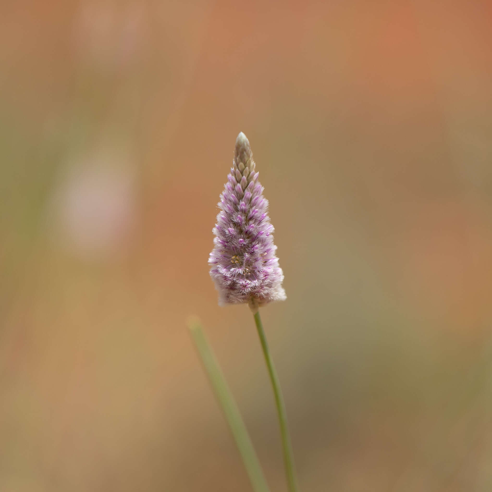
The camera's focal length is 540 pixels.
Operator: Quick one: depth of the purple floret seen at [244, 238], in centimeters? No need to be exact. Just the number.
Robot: 12
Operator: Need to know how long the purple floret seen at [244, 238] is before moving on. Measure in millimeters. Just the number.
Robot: 39
